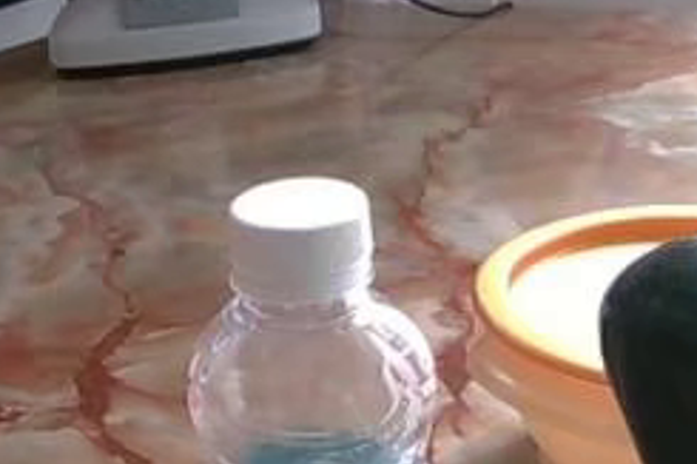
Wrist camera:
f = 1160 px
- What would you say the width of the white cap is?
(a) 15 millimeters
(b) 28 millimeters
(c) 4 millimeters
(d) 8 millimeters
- b
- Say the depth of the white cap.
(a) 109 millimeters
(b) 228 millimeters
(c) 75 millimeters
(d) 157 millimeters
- b
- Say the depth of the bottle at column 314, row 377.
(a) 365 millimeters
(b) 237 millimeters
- b
